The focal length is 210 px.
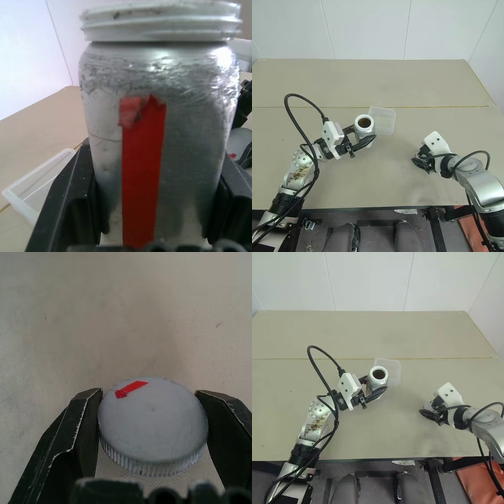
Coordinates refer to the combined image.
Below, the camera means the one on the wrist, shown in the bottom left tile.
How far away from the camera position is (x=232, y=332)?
13.3 centimetres

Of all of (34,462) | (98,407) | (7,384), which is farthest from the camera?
(7,384)

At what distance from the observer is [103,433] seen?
8.0cm

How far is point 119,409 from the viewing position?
8.5cm

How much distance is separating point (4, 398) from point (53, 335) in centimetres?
4.6

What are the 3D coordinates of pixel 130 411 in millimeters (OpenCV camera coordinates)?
(2, 13, 83)

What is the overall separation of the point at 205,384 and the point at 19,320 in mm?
121

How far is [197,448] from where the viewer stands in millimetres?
75

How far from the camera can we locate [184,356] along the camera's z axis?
0.126 meters

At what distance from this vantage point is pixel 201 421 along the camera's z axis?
0.082 m

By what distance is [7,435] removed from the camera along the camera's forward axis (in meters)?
0.100

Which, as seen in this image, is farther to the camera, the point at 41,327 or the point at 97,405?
the point at 41,327

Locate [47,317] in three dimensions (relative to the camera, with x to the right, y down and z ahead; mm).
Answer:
(-50, -39, 134)

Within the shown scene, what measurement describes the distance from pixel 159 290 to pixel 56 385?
0.314 feet

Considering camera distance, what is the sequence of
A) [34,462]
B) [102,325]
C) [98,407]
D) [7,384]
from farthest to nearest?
[102,325] → [7,384] → [98,407] → [34,462]

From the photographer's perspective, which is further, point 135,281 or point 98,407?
point 135,281

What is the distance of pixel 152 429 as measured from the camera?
0.253 ft

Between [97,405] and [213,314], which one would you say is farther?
[213,314]

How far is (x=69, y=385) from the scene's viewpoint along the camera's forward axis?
0.115 meters

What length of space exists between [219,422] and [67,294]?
124mm

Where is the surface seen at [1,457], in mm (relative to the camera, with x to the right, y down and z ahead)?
(-57, 36, 96)

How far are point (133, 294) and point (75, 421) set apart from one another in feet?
0.356

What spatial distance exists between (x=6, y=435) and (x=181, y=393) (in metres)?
0.085
